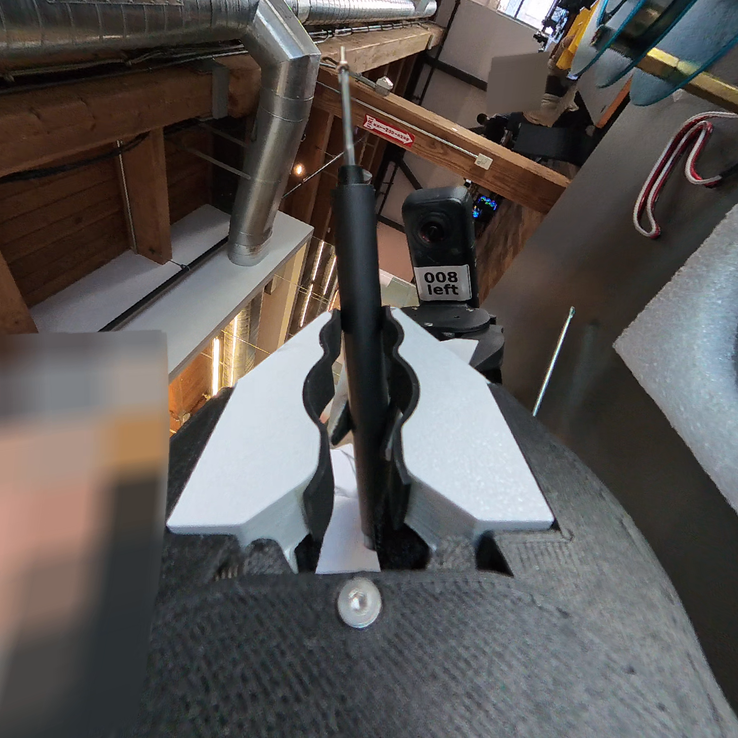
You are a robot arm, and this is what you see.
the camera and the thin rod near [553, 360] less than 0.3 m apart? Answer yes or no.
Yes
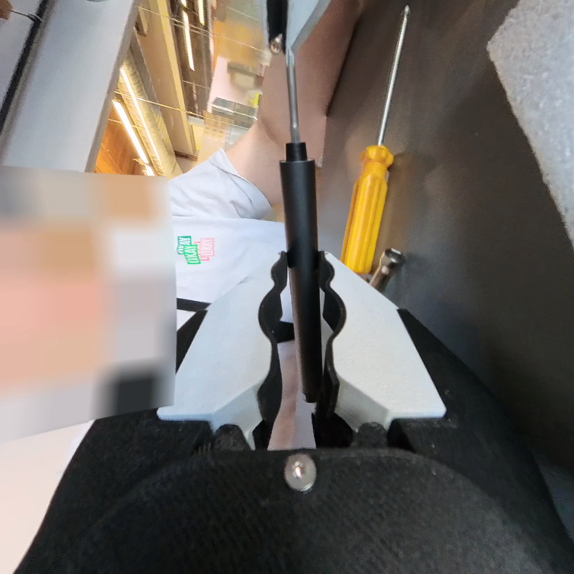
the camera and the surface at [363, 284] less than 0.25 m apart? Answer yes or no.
Yes
